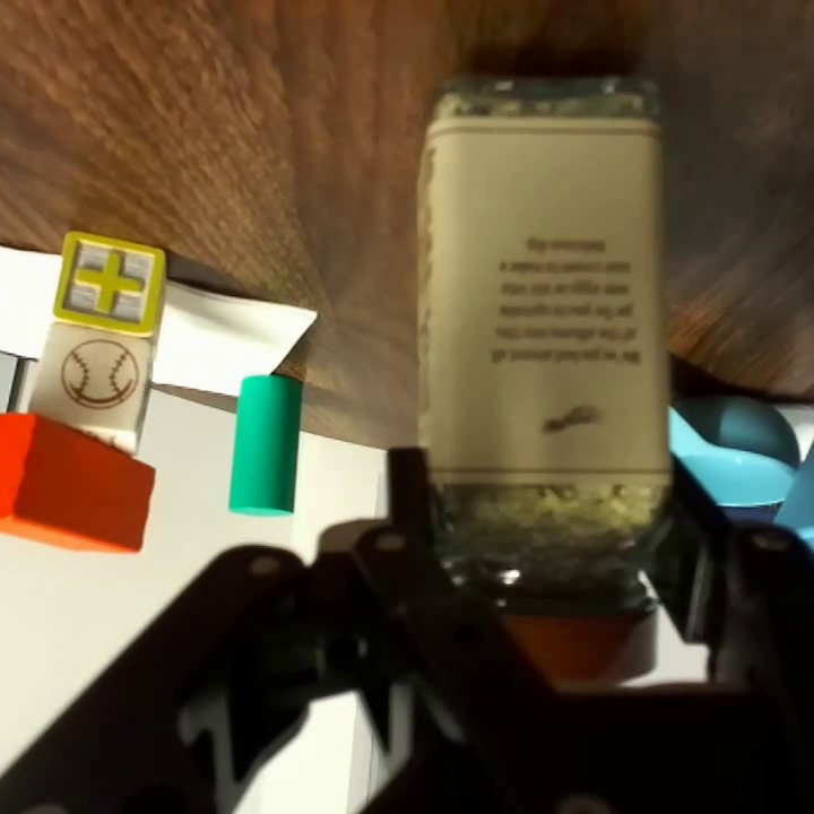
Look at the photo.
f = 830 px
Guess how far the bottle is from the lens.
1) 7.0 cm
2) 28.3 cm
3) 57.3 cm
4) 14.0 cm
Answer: 4
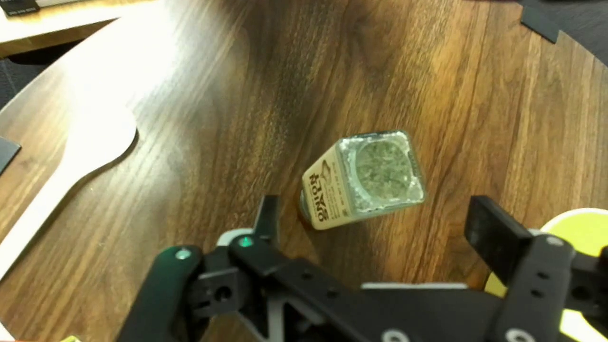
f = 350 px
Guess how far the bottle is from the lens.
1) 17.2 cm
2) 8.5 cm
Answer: 1
